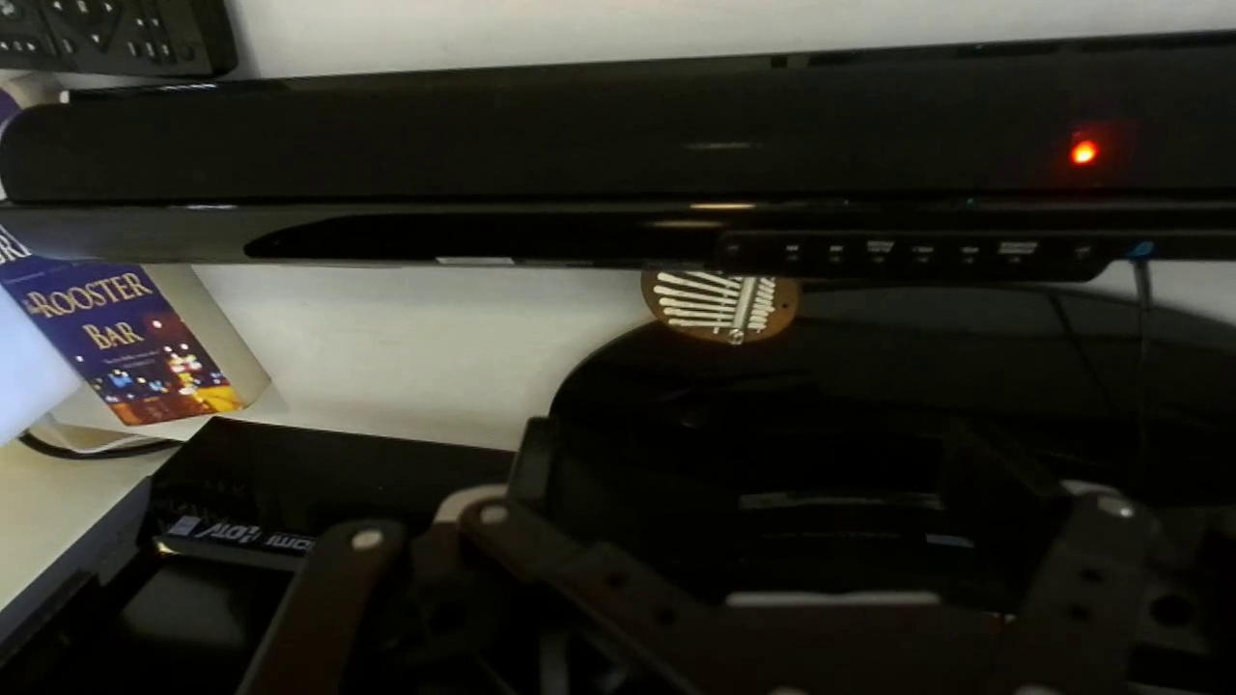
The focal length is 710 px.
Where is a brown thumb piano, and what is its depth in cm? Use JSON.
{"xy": [723, 307], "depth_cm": 31.2}
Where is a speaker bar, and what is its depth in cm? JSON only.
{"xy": [541, 144], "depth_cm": 24.4}
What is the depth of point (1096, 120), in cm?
20.6
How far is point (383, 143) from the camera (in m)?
0.258
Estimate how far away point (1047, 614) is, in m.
0.083
